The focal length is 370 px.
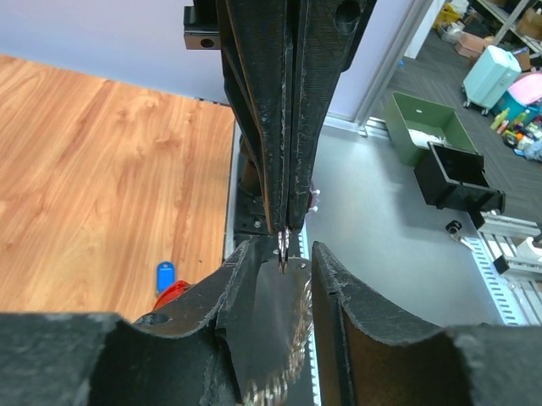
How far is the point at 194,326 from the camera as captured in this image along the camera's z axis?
0.228 feet

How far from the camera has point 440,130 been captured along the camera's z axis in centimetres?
96.1

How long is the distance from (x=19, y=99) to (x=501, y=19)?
18.132ft

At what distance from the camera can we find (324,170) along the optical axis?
2.386ft

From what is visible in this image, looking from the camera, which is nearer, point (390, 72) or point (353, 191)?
point (353, 191)

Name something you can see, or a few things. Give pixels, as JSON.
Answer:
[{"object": "grey charm", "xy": [279, 338]}]

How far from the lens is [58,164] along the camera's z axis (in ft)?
1.837

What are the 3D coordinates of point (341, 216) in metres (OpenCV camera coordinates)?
(0.127, 0.025, 0.650)

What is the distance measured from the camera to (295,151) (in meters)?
0.130

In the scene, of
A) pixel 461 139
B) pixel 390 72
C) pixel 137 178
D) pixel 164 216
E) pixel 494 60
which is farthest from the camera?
pixel 494 60

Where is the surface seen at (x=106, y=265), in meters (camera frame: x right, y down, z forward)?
(-0.209, 0.079, 0.472)

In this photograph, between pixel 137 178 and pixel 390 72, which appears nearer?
pixel 137 178

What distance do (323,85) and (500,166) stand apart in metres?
3.207

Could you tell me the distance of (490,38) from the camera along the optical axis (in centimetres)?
428.2

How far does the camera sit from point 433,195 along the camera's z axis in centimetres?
72.7

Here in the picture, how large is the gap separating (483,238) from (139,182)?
65.5 centimetres

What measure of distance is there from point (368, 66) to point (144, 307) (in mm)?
658

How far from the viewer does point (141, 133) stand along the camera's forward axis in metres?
0.656
